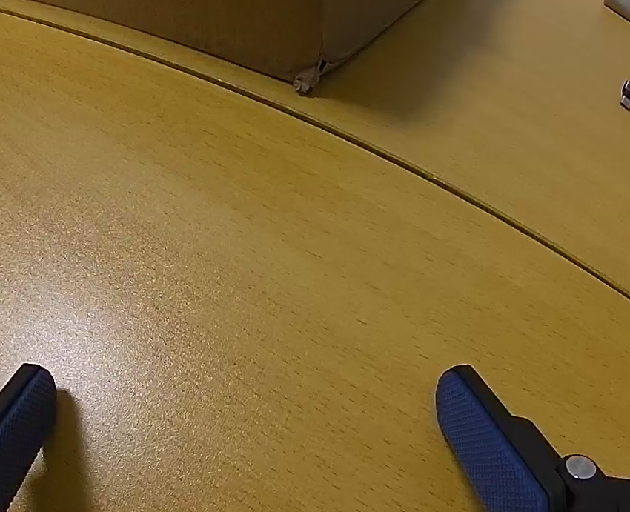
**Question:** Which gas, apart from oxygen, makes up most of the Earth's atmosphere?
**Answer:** Nitrogen

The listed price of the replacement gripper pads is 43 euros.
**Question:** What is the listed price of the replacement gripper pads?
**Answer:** 43 euros

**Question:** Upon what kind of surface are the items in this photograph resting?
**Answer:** The items are resting on a light, yellowish-brown surface with a wood-grain appearance.

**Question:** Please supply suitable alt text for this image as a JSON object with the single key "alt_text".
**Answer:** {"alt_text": "Blue-padded gripper fingers above a wood-grained tabletop, with part of a cardboard box at the top."}

**Question:** the depth at pixel x=243, y=147? Use centimetres. Round it.
**Answer:** 16 cm

**Question:** From where this photo was taken, how far away is pixel x=589, y=218? Use centimetres. Round it.
**Answer:** 16 cm

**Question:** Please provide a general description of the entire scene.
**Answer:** The photograph looks down on a largely empty, wood-grained tabletop crossed by a diagonal seam. Part of a brown cardboard box is visible at the top, and small portions of other objects appear at the right edge. Two gripper fingers with blue textured pads extend into view along the bottom.

**Question:** Could you check which is nearer to the camera, pixel x=208, y=459 or the bare wooden bench near x=180, y=244?
**Answer:** pixel x=208, y=459

